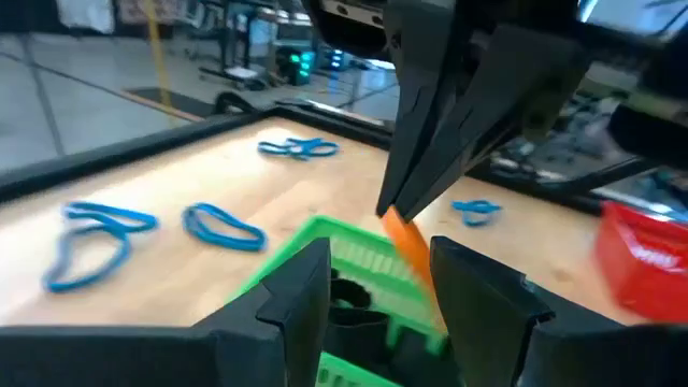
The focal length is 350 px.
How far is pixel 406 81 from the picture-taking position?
130 millimetres

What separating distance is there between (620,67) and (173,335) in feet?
0.491

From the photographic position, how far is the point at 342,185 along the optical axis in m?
0.443

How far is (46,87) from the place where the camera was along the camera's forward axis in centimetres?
291.3

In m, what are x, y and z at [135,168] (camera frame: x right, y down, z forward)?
(-0.227, -0.031, 0.372)

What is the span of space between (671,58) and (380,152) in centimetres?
47.5

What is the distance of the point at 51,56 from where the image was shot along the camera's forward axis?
3609mm

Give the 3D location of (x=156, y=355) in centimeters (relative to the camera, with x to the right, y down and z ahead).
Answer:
(-2.0, 1.6, 3.5)

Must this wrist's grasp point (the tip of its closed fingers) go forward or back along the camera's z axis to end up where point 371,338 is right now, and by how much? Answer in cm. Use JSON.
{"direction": "forward", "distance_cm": 7.6}

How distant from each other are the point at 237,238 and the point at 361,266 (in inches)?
4.41

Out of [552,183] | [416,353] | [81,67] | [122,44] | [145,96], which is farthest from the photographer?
[122,44]

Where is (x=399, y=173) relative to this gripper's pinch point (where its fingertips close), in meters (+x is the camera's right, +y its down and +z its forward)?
(0.009, -0.027, 0.018)

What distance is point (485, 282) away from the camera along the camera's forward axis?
0.074 metres

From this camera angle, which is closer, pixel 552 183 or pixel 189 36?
pixel 552 183

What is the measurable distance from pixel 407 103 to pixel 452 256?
0.063 m

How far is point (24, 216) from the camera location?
0.881 feet

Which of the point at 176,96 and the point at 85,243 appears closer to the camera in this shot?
the point at 85,243

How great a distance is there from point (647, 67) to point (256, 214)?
0.301 m

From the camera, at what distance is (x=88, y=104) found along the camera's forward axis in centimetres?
278.4

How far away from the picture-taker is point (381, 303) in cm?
25.2

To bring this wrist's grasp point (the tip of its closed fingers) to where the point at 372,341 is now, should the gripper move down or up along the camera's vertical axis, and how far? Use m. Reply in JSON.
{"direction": "down", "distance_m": 0.058}

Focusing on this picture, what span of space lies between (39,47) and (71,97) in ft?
4.825

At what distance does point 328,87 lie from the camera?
404.4 centimetres

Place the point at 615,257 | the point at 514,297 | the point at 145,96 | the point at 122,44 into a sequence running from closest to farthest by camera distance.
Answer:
1. the point at 514,297
2. the point at 615,257
3. the point at 145,96
4. the point at 122,44

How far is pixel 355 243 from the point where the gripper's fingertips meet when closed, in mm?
139

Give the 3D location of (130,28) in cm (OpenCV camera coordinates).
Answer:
(-268.9, -209.1, 427.9)

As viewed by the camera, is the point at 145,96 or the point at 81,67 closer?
the point at 145,96
